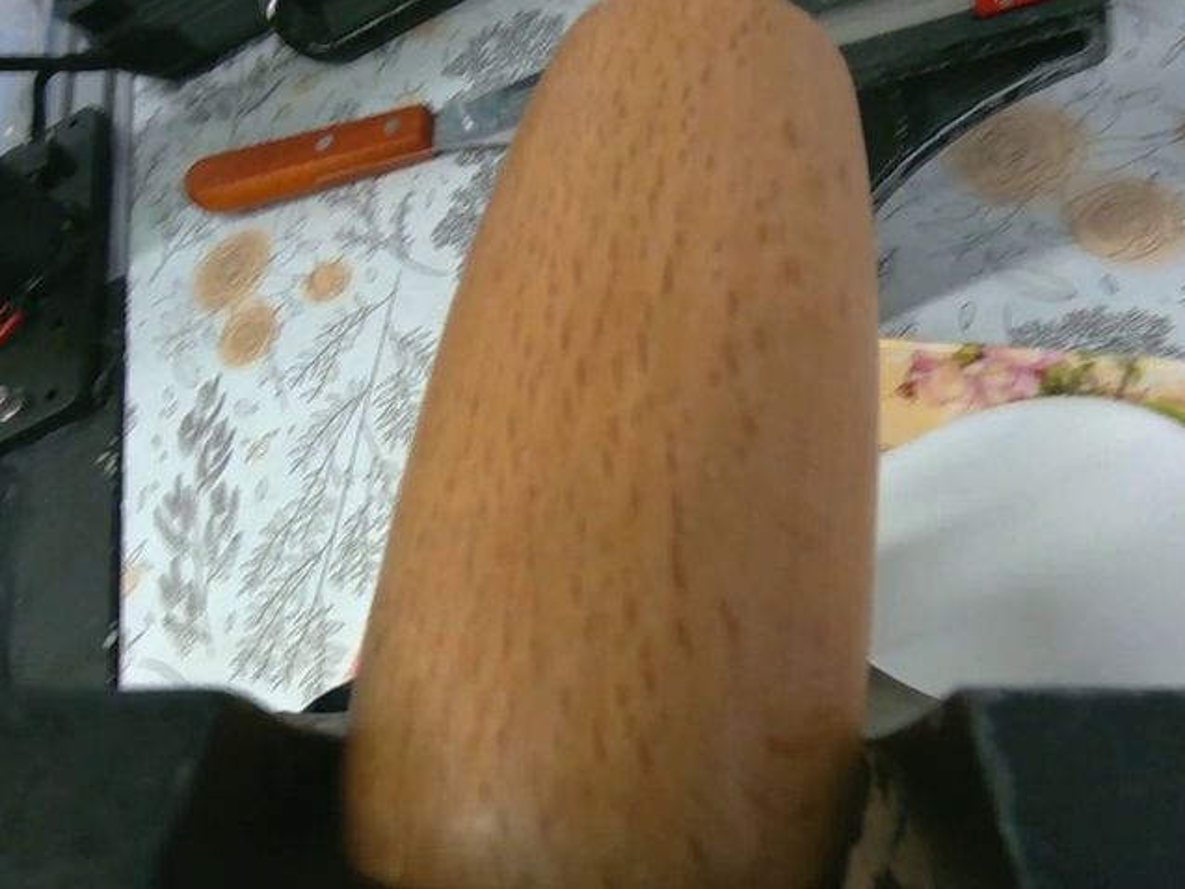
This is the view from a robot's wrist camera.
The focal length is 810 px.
**Question:** Which way, left or right in the camera's view, would the wooden handle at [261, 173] move if kicked on the side turned toward the smooth white dough?
**Answer:** Left.

**Question:** Viewing this photo the right way up, on which side of the wooden handle does the smooth white dough appear: left or right?
**Answer:** Right.

